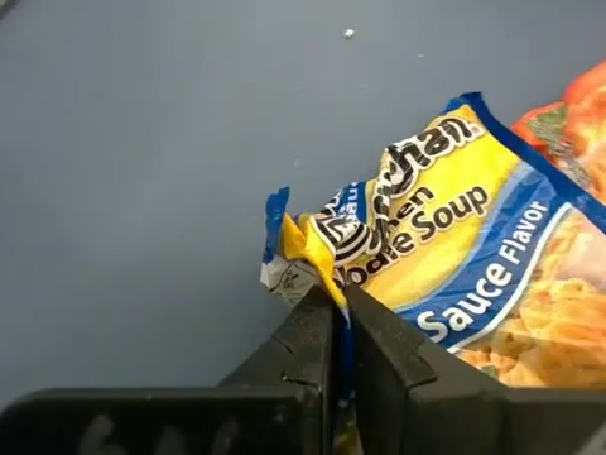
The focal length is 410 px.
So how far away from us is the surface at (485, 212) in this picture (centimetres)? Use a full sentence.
The depth of the surface at (485, 212) is 12.5 centimetres.
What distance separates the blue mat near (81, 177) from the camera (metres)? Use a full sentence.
Along the camera's viewing axis, the blue mat near (81, 177) is 0.146 metres out.
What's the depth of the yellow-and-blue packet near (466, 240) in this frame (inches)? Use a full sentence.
Seen from the camera, the yellow-and-blue packet near (466, 240) lies at a depth of 4.8 inches.
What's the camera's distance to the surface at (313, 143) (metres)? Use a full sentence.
From the lens, the surface at (313, 143) is about 0.163 metres away.
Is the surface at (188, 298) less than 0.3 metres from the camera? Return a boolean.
True
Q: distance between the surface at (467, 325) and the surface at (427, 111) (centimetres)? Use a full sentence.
A straight line from the surface at (467, 325) to the surface at (427, 111) would be 10.0 centimetres long.
